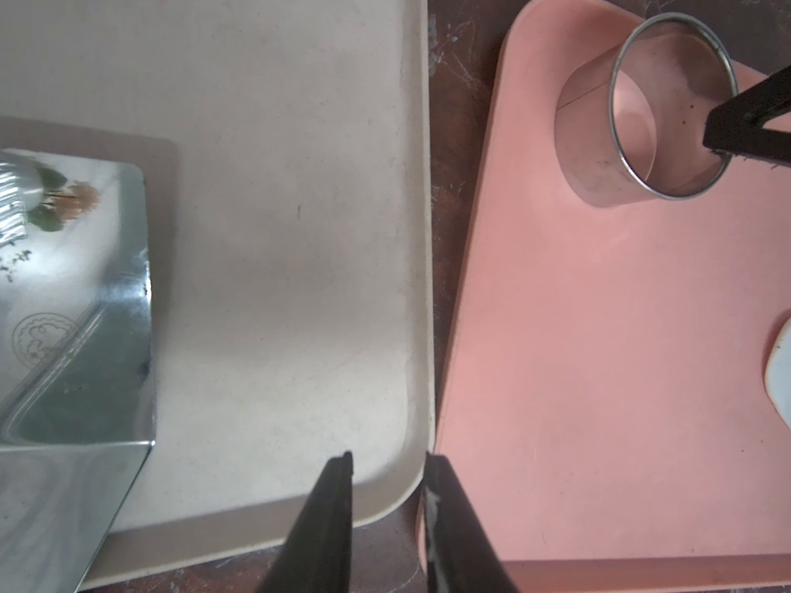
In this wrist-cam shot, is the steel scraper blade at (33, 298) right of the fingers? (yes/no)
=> No
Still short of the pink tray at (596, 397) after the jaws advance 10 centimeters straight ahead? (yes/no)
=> No
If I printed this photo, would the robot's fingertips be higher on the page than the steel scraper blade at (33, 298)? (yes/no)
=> No
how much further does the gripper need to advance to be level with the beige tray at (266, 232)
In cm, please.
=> 7.4 centimeters
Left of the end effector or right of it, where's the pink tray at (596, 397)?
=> Right
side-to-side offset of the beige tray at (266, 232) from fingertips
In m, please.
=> 0.048 meters to the left
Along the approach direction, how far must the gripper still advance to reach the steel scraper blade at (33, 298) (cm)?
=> 4.1 centimeters
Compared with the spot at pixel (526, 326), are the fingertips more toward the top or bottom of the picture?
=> Bottom
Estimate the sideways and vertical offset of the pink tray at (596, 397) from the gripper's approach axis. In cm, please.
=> 11.3 centimeters to the right, 5.3 centimeters down
